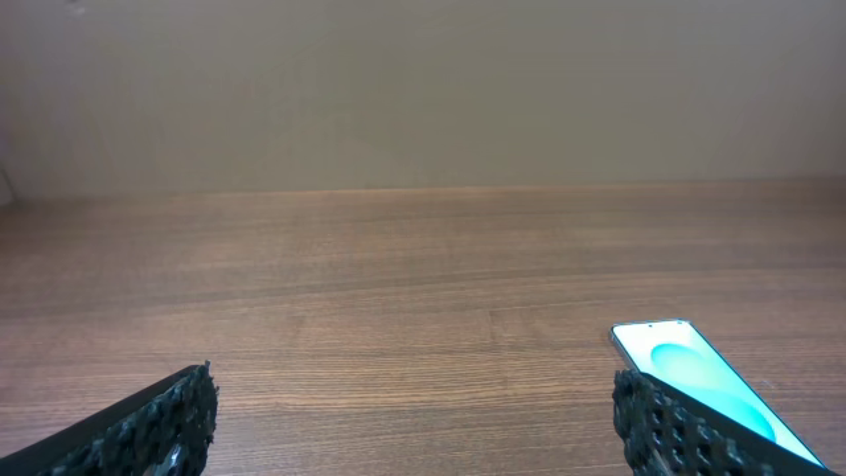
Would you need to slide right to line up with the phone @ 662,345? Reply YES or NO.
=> YES
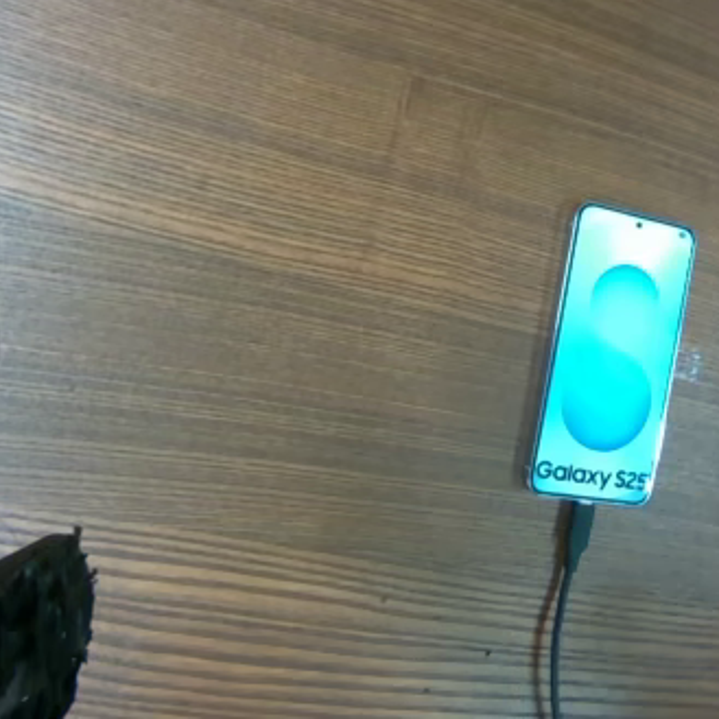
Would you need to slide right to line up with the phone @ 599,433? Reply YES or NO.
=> YES
